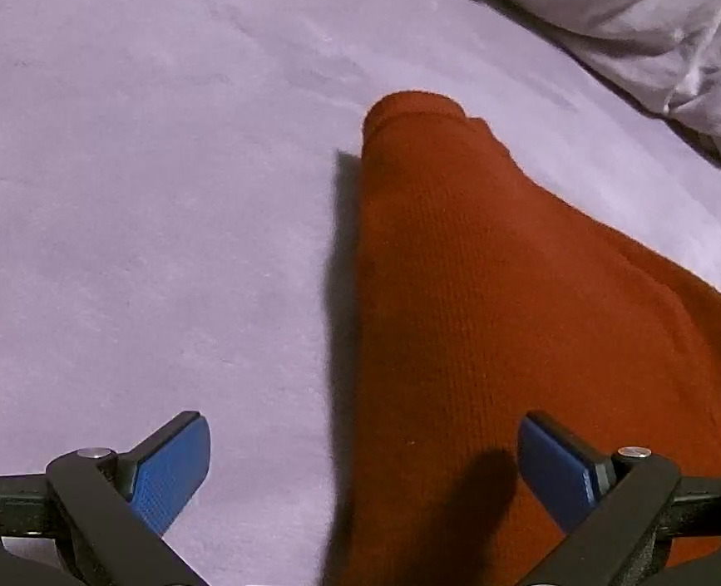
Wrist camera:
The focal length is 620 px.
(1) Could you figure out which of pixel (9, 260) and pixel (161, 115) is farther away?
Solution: pixel (161, 115)
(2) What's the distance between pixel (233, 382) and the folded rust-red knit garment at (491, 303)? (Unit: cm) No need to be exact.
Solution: 9 centimeters
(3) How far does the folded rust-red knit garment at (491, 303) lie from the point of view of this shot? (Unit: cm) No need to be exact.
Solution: 20 centimeters
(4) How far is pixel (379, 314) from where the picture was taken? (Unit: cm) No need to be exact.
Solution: 21 centimeters
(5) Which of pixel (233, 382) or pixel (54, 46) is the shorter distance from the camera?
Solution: pixel (233, 382)
